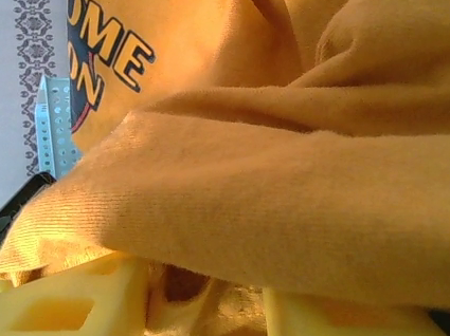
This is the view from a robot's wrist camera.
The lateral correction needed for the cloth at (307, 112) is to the right.
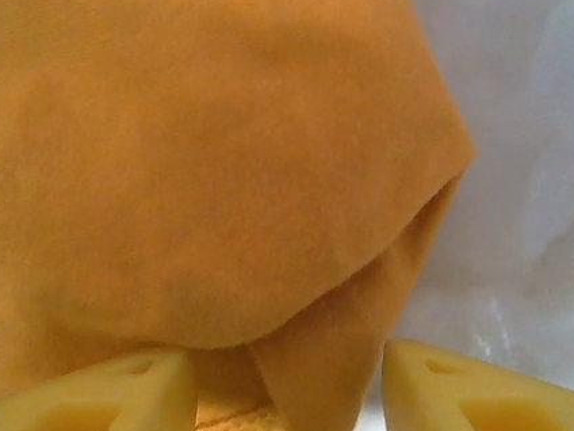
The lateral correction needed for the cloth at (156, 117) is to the left.
